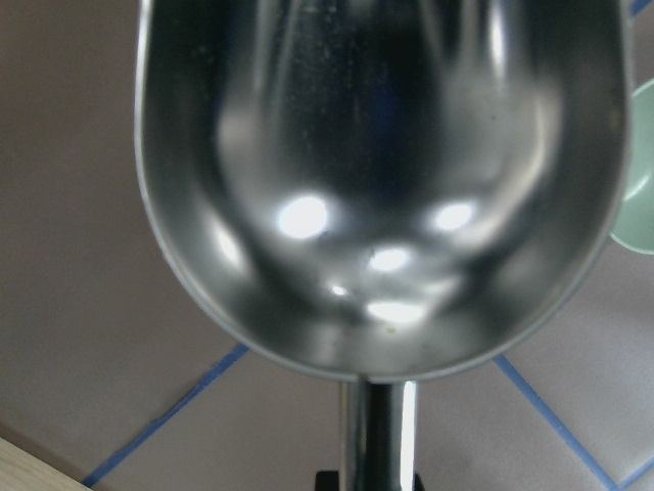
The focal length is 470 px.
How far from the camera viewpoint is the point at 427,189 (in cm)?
12.4

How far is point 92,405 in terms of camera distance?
15.18 inches

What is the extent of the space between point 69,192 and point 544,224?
33.0 cm

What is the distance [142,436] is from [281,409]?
0.389ft

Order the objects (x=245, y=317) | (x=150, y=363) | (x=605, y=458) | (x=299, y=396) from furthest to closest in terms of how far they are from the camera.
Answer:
(x=605, y=458)
(x=299, y=396)
(x=150, y=363)
(x=245, y=317)

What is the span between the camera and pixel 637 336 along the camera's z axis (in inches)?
17.57

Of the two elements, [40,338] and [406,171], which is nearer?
[406,171]

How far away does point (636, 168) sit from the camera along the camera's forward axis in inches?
15.11

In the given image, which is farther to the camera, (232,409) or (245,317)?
(232,409)

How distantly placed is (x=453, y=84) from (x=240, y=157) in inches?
2.33

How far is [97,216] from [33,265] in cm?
6.1

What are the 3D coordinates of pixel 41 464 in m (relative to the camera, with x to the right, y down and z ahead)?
(-0.236, 0.182, 0.387)

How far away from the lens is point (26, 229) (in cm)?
34.1

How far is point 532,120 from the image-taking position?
119 mm

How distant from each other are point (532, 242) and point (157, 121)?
9.2 cm

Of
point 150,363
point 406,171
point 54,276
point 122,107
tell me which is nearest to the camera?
point 406,171

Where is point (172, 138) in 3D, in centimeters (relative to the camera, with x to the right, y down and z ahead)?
(-3.8, -2.5, 11.4)

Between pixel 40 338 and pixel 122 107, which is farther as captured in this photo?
pixel 40 338

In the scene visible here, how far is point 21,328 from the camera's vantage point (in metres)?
0.360

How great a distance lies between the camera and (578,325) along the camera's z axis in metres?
0.433

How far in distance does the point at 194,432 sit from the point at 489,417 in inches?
10.68

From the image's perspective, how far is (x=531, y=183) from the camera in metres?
0.115

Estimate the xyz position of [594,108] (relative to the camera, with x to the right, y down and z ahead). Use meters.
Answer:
(0.069, -0.035, 0.122)
